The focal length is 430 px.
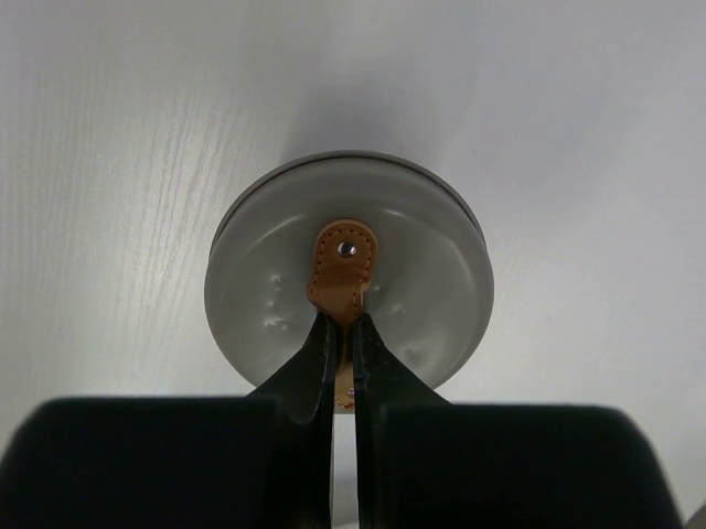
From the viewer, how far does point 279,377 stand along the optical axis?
0.09m

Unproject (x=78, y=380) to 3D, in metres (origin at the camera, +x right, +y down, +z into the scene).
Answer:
(-0.163, 0.066, 0.251)

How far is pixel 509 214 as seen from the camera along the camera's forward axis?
244 millimetres

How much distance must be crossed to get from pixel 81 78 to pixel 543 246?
0.26 m

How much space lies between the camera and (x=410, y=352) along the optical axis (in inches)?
6.15

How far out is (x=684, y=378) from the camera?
1.004ft

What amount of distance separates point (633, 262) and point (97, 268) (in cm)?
31.4

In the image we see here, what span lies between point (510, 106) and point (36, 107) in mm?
230

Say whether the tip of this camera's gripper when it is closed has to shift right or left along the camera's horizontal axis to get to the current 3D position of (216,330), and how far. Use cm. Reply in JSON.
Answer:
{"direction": "left", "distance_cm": 4.7}

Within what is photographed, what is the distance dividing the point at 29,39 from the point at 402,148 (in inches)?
6.92

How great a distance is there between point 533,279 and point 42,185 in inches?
10.73

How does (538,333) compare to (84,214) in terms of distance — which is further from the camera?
(538,333)

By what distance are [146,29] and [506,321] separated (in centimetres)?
24.9

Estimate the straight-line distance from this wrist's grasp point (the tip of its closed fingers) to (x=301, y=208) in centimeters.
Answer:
4.3

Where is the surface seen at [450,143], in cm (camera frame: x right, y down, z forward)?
(5.0, -6.6, 22.6)

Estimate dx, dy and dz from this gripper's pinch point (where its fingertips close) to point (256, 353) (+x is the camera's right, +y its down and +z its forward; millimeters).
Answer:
(-34, 11, 6)

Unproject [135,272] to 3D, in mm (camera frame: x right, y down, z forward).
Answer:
(-119, 2, 232)

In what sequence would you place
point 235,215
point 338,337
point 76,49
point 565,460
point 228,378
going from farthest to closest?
point 228,378
point 76,49
point 235,215
point 338,337
point 565,460

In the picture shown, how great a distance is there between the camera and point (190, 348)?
0.25m

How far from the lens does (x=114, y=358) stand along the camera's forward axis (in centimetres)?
24.9

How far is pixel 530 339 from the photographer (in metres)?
0.28

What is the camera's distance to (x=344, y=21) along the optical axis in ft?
0.65

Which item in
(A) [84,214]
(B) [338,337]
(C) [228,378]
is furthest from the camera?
(C) [228,378]

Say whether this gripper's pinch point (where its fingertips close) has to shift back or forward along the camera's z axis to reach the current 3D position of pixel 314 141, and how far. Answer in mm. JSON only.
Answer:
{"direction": "forward", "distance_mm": 68}

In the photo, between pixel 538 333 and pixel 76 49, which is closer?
pixel 76 49

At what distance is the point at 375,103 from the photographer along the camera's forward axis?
214 millimetres

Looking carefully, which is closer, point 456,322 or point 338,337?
point 338,337
